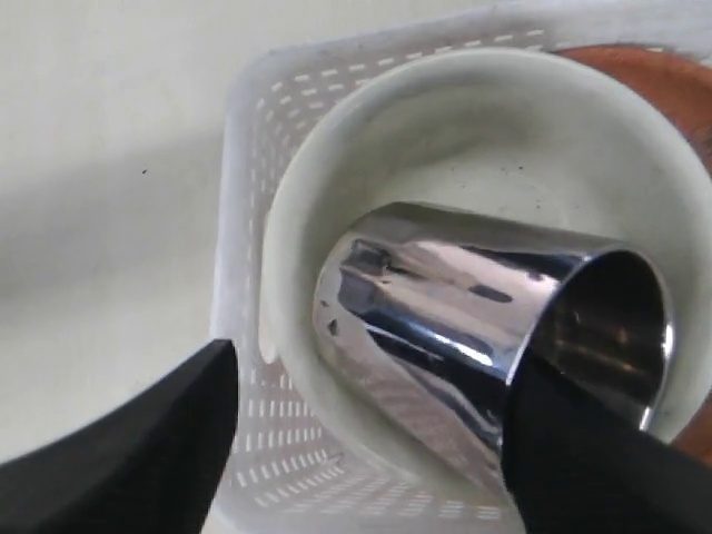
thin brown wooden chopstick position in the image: not found
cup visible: true
